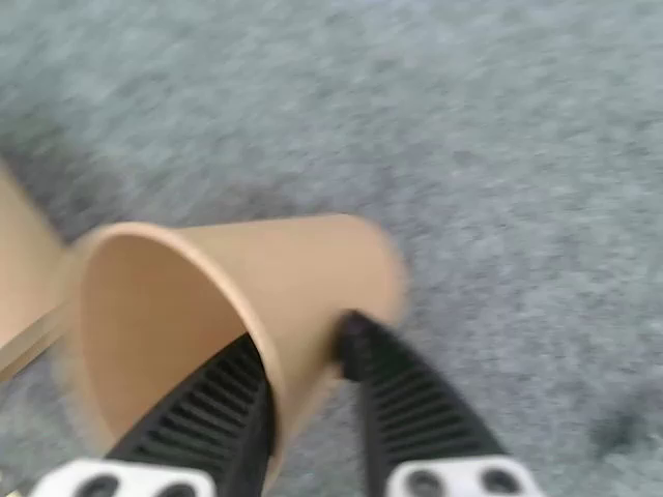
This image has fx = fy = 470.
[INFO] real distance the spot at pixel (x=531, y=140) to the spot at pixel (x=278, y=405): 200 millimeters
[INFO] depth to the spot at pixel (x=617, y=39): 276 millimeters
[INFO] the spot at pixel (x=531, y=140) z-depth: 242 millimeters
[INFO] camera-to-spot at pixel (x=548, y=151) distance: 243 millimeters
